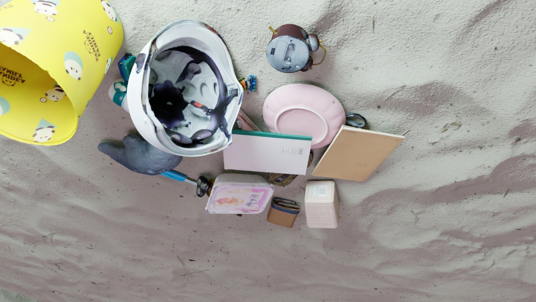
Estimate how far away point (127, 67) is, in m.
0.823
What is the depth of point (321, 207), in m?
1.020
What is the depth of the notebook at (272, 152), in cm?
92.9
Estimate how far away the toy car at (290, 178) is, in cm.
100.9
